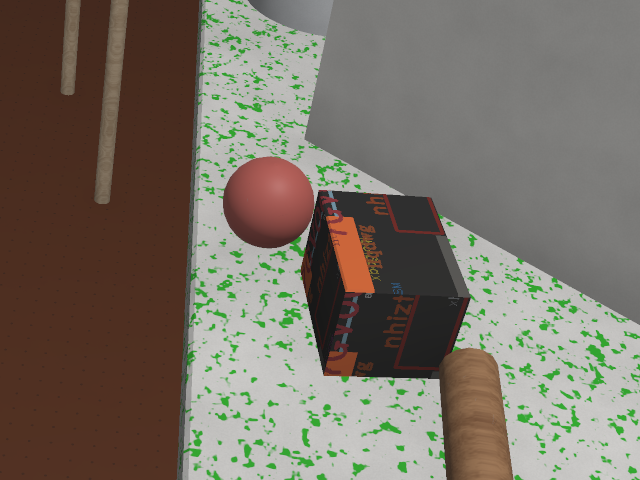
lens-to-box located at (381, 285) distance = 44.7cm
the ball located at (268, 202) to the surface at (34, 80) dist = 192.9cm
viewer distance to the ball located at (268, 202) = 50.3cm
